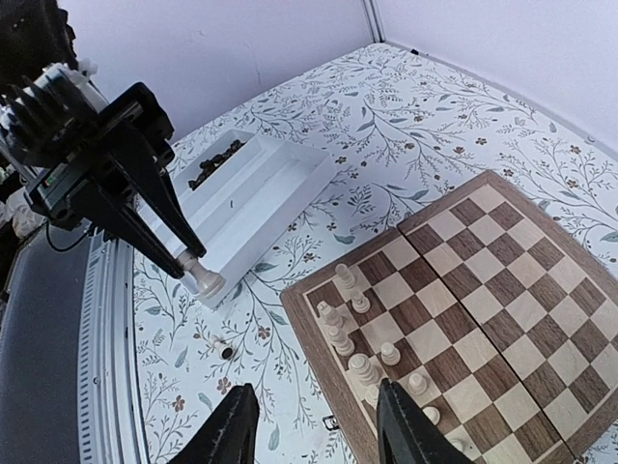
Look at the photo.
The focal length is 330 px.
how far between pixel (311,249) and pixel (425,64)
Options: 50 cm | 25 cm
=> 50 cm
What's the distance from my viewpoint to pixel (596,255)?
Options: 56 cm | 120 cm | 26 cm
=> 26 cm
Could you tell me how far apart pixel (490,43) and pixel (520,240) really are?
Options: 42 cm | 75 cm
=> 42 cm
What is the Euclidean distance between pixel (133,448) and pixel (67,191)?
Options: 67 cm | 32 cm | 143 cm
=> 32 cm
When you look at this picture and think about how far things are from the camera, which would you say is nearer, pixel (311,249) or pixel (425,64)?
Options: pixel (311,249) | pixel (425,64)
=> pixel (311,249)
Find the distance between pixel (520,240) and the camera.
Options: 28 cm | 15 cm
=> 28 cm
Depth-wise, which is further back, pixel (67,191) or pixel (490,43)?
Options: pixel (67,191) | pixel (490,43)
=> pixel (490,43)
